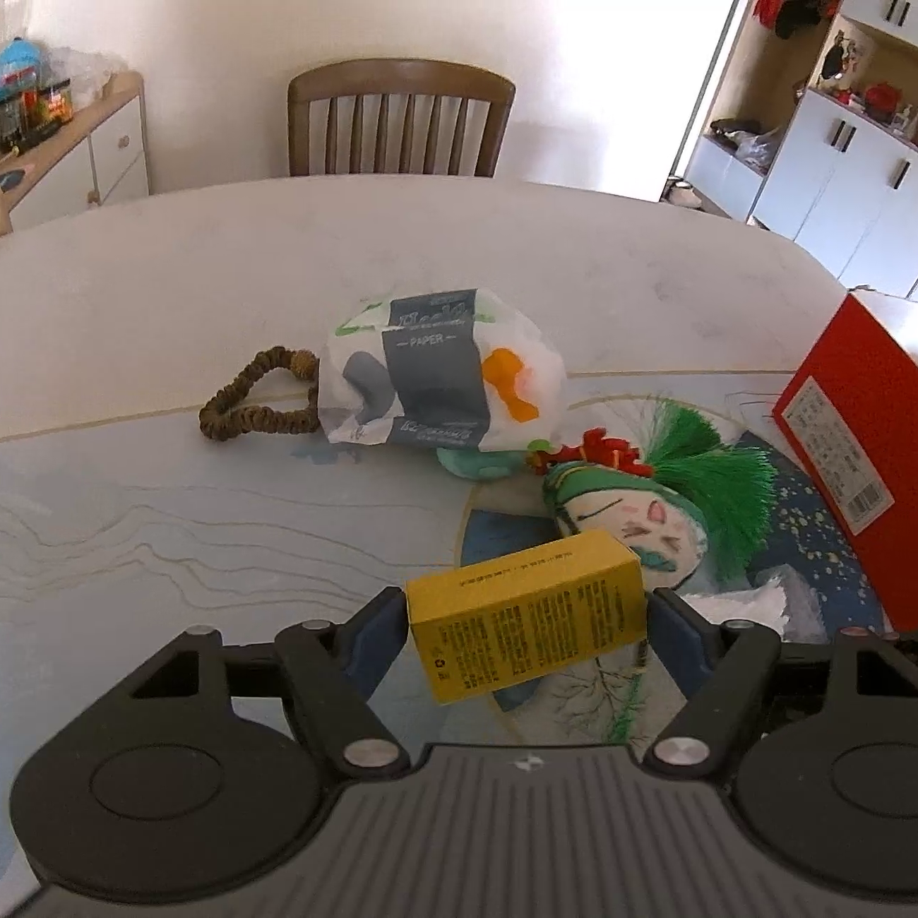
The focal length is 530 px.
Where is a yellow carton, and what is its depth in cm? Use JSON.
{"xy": [499, 623], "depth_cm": 13.7}
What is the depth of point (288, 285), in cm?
31.7
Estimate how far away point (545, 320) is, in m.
0.346
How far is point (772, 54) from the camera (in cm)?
207.1
